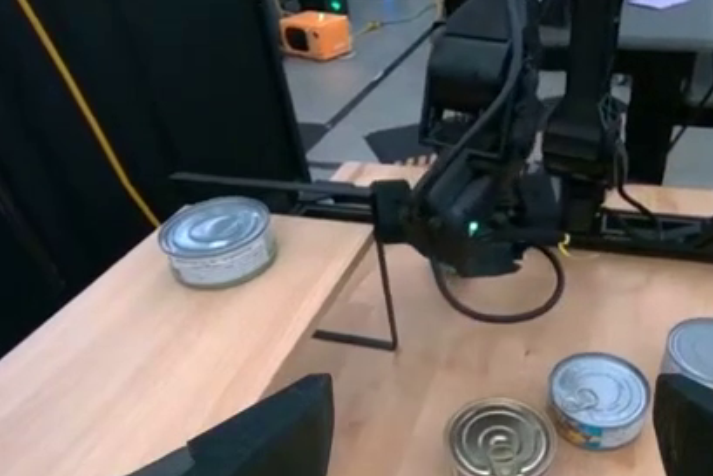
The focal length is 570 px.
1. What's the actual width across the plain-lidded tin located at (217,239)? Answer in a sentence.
Width-wise, the plain-lidded tin located at (217,239) comes in at 7.5 centimetres.
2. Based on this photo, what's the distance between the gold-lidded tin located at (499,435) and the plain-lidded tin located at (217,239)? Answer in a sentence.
The direct distance between the gold-lidded tin located at (499,435) and the plain-lidded tin located at (217,239) works out to 26.0 centimetres.
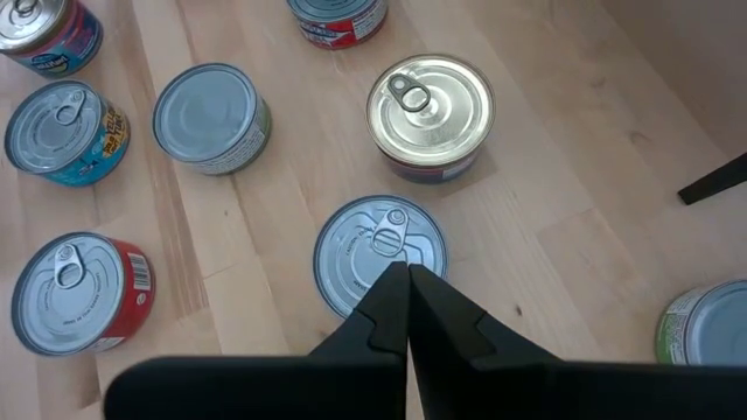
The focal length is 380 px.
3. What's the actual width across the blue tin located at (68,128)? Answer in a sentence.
Width-wise, the blue tin located at (68,128) comes in at 9.3 centimetres.
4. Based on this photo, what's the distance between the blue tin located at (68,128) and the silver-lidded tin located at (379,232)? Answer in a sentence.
The direct distance between the blue tin located at (68,128) and the silver-lidded tin located at (379,232) works out to 27.4 centimetres.
